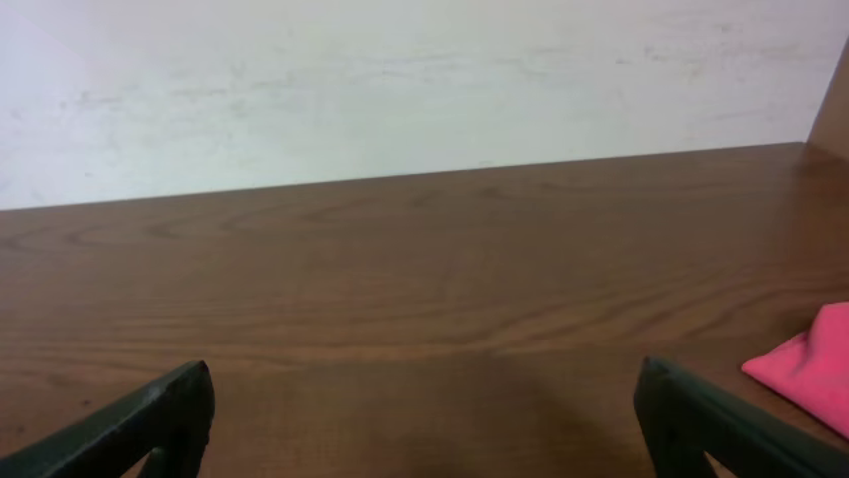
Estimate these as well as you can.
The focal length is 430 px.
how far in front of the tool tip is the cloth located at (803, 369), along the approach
It's 0.133 m.
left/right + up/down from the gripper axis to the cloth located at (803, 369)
Go 0.233 m right and 0.110 m down.
